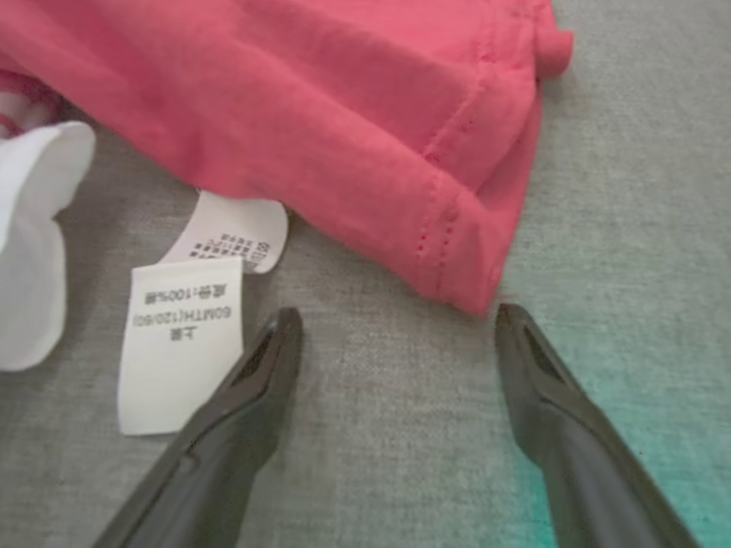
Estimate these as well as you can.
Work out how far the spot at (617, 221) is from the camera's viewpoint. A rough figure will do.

The depth is 12 cm.

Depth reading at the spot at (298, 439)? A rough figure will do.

9 cm or so.

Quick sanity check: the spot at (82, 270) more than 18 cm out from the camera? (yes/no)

no

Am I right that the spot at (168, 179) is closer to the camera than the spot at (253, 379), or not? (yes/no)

no

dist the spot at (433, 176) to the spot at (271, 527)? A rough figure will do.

It's about 7 cm.

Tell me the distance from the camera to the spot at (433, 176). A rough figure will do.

10 cm from the camera.

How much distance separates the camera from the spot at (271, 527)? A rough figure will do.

About 8 cm.

